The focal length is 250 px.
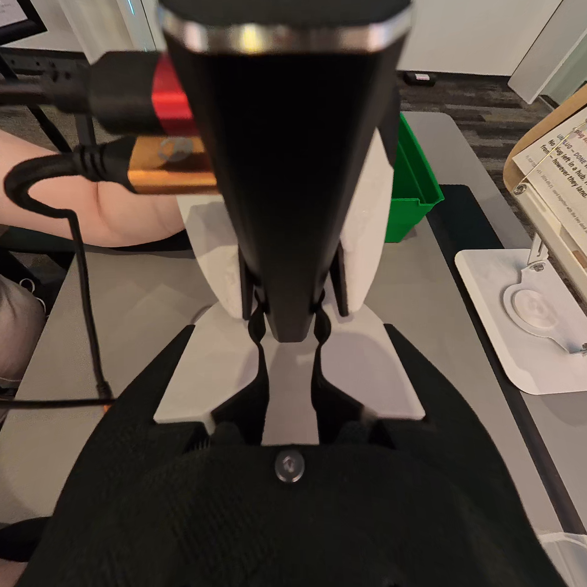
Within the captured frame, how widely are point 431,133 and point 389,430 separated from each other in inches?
28.79

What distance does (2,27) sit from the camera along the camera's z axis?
546 mm

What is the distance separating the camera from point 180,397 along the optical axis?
68 millimetres

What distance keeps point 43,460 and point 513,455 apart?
50.4 centimetres

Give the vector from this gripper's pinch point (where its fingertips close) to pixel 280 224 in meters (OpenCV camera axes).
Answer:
(-0.001, -0.008, -0.093)

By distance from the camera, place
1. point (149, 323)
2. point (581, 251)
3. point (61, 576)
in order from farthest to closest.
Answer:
point (149, 323) > point (581, 251) > point (61, 576)

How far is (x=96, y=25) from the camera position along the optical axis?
1750mm

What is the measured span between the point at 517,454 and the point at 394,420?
1.151 feet

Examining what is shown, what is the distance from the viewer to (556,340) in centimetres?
34.3

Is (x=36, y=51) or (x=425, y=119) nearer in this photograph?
(x=425, y=119)

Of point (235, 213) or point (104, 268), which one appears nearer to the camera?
point (235, 213)

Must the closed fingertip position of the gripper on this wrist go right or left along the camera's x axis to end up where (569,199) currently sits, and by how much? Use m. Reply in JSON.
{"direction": "right", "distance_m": 0.284}

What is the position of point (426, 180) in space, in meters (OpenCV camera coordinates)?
(0.191, -0.163, 0.356)

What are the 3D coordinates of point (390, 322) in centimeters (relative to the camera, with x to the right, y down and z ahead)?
(13.7, 4.0, 34.8)

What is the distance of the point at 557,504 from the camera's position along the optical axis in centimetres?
26.1

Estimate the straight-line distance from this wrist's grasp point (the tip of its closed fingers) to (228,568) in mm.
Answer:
118

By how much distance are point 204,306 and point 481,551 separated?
0.34 meters

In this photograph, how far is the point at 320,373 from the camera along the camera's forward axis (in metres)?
0.07

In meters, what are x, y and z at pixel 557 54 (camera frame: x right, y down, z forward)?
(2.226, -2.015, 2.074)

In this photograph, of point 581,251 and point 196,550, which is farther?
point 581,251

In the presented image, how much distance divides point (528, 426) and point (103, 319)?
0.55 metres

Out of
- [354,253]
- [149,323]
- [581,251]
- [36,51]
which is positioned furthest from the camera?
[36,51]

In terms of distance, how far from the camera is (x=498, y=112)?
2.21 meters

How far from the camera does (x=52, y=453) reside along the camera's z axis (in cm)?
25.3

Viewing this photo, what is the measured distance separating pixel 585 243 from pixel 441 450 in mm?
319

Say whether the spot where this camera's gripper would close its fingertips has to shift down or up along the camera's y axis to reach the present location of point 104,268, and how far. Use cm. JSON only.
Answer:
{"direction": "up", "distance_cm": 3.0}

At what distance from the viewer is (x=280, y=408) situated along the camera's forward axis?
0.944ft
